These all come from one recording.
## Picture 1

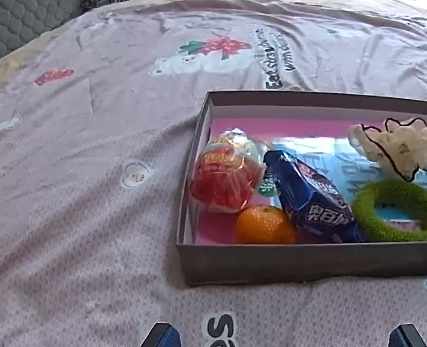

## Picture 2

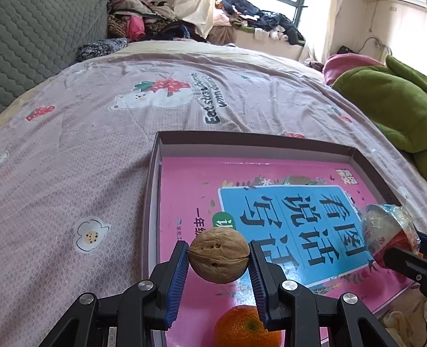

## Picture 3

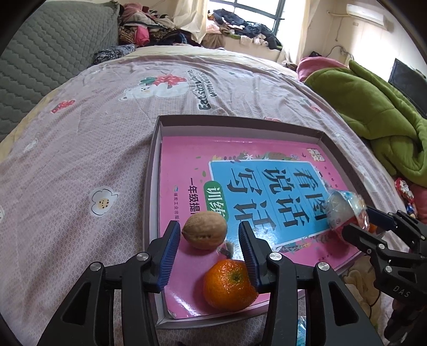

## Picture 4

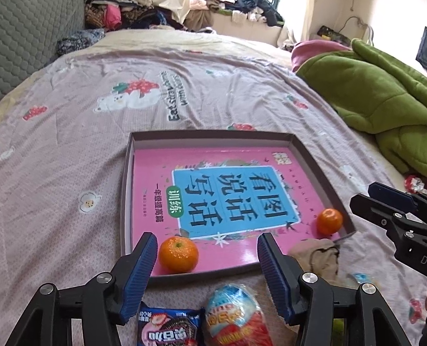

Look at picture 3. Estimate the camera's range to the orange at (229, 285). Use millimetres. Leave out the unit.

89

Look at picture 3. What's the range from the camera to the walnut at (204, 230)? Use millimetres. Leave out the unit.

115

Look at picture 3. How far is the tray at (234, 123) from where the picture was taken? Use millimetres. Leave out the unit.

228

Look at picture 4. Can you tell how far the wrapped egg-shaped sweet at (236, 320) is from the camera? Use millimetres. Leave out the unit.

136

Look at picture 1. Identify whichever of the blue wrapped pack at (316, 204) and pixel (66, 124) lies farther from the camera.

pixel (66, 124)

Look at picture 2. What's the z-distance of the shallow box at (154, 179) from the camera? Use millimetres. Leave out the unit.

180

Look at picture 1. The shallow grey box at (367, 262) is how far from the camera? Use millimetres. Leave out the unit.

220

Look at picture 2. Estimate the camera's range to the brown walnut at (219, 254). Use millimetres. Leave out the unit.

98

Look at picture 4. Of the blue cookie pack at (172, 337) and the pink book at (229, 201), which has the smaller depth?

blue cookie pack

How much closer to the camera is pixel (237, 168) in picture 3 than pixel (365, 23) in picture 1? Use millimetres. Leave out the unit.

565

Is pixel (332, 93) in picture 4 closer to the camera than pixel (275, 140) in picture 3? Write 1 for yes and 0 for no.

0

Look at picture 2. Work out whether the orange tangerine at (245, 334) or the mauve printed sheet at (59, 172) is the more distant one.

mauve printed sheet

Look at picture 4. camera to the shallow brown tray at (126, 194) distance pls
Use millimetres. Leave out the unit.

246

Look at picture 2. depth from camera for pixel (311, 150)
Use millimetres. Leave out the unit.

264

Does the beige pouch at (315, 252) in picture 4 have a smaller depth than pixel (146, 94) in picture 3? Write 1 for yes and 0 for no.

1

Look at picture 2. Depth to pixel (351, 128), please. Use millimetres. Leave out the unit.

396

